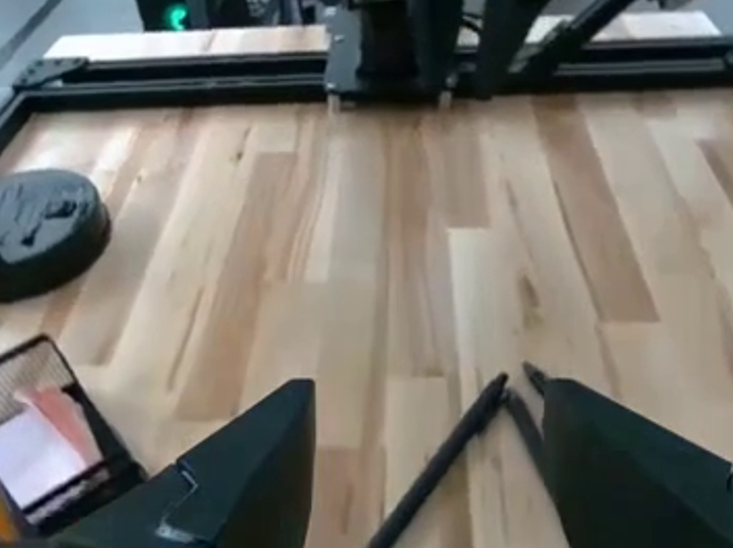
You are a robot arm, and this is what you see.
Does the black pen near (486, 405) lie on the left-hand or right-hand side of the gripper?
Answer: right
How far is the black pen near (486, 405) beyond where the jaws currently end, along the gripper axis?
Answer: 25.1 centimetres
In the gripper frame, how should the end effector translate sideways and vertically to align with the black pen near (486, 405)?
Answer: 5.0 centimetres to the right and 13.7 centimetres down
